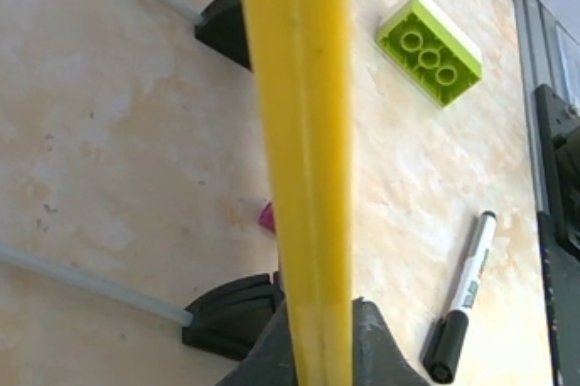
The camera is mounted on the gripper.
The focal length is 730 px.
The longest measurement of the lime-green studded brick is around 7 centimeters.
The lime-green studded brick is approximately 4 centimeters in width.
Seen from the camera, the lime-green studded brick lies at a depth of 46 centimeters.
